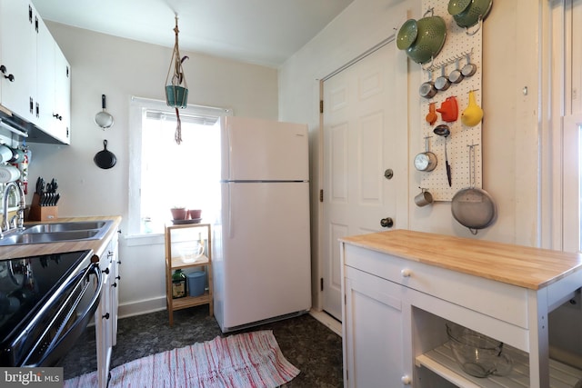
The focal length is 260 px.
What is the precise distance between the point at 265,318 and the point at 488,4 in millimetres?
2376

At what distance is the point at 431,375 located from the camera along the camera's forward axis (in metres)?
1.06

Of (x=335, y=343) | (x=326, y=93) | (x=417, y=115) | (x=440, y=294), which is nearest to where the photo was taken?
(x=440, y=294)

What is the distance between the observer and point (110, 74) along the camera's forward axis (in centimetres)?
233

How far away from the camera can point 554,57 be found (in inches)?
41.6

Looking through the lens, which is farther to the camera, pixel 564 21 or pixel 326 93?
pixel 326 93

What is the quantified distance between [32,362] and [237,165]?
1.66m

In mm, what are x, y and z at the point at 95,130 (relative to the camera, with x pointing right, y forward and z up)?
(-1690, 2287, 551)

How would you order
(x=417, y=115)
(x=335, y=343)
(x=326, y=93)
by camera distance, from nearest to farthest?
(x=417, y=115)
(x=335, y=343)
(x=326, y=93)

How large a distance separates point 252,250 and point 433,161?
1.42m

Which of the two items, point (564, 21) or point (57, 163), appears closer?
point (564, 21)

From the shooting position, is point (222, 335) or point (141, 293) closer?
point (222, 335)

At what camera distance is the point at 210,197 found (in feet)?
7.73

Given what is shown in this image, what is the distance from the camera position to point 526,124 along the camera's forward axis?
3.60ft

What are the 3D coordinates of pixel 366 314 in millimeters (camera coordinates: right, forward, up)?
(349, 1213, -556)

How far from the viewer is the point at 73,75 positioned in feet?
7.22

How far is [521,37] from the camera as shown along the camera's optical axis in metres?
1.10

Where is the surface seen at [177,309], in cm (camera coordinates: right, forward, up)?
(-101, 235, -103)

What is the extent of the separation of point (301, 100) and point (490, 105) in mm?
1728

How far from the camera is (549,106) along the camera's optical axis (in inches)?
41.6

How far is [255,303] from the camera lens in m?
2.11

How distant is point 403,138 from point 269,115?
5.85 ft

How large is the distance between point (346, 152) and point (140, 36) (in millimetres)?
2086
